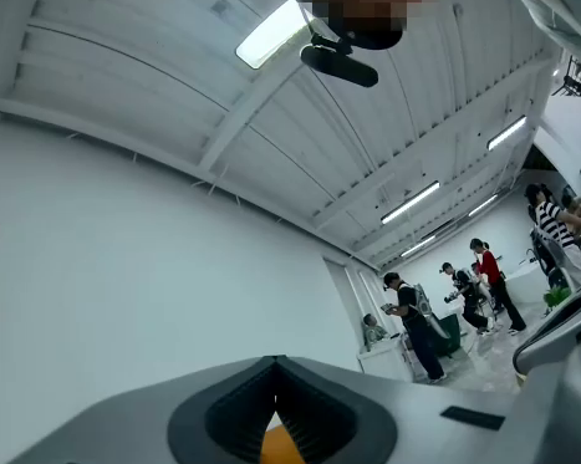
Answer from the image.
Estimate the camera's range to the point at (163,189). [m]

About 1.34 m

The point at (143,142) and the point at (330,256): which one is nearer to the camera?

The point at (143,142)

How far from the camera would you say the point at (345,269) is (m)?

About 4.28 m

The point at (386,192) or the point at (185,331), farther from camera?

The point at (386,192)

